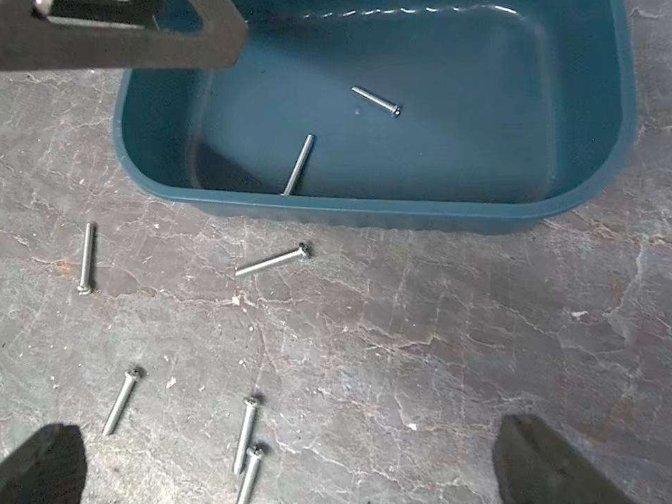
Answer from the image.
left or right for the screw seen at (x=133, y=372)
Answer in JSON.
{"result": "left"}
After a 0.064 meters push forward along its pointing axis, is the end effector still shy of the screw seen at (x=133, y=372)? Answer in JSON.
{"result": true}
